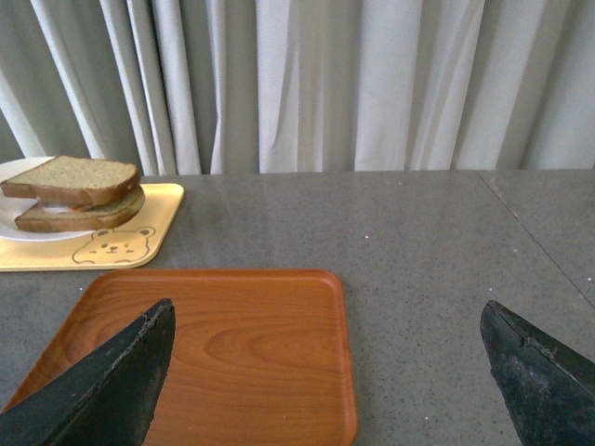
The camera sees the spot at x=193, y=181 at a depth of 0.688 meters.
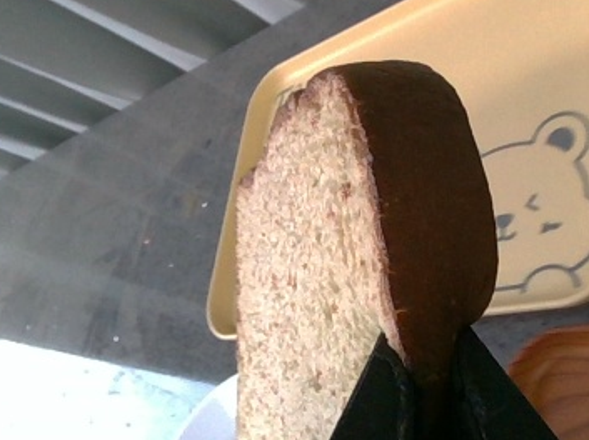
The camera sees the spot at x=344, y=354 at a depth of 0.114 meters.
